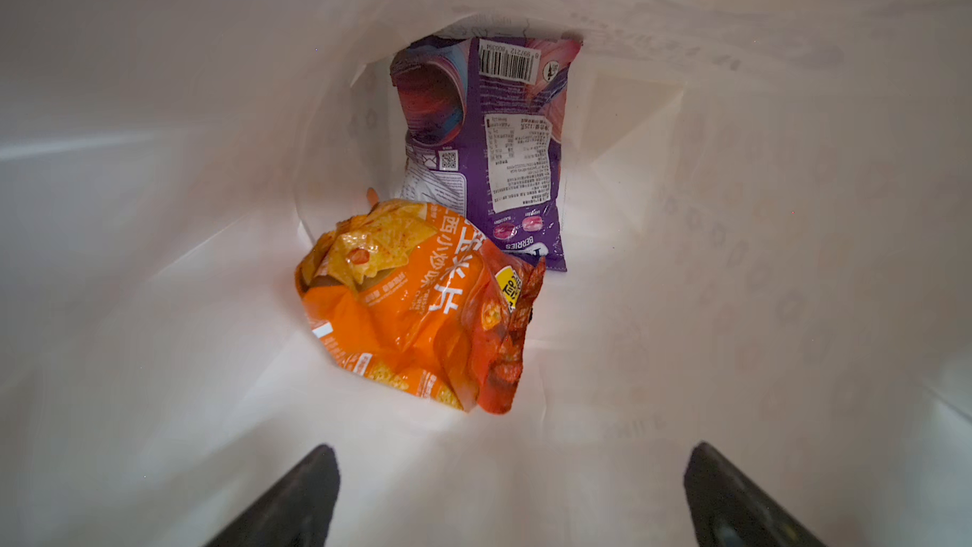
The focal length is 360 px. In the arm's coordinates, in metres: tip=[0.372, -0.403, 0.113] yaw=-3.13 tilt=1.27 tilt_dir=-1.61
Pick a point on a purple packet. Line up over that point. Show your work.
Purple packet: at (499, 138)
Where the gripper would land: (478, 539)
Offset right in the picture ~ -0.004 m
Offset up in the picture ~ 0.191 m
Picture right, in the arm's axes = (cos(yaw), sin(yaw)) = (cos(-3.13), sin(-3.13)) = (-1.000, -0.012)
Picture up, in the arm's axes = (-sin(yaw), cos(yaw)) = (0.012, -1.000)
Move = offset right * picture right + offset up * picture up = -0.004 * (-1.000, -0.012) + 0.191 * (0.012, -1.000) = (0.006, -0.191) m
New position = tip + move = (0.372, -0.403) + (0.006, -0.191) = (0.378, -0.594) m
Length of the move = sqrt(0.006**2 + (-0.191)**2) = 0.191 m
Lined up already (within 0.02 m)? 0.191 >= 0.02, so no
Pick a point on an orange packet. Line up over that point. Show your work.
Orange packet: at (411, 310)
Where the gripper would land: (478, 539)
Offset right in the picture ~ -0.042 m
Offset up in the picture ~ 0.077 m
Picture right, in the arm's axes = (cos(yaw), sin(yaw)) = (cos(-3.13), sin(-3.13)) = (-1.000, -0.012)
Picture up, in the arm's axes = (-sin(yaw), cos(yaw)) = (0.012, -1.000)
Move = offset right * picture right + offset up * picture up = -0.042 * (-1.000, -0.012) + 0.077 * (0.012, -1.000) = (0.043, -0.076) m
New position = tip + move = (0.372, -0.403) + (0.043, -0.076) = (0.415, -0.479) m
Length of the move = sqrt(0.043**2 + (-0.076)**2) = 0.087 m
Lined up already (within 0.02 m)? 0.087 >= 0.02, so no
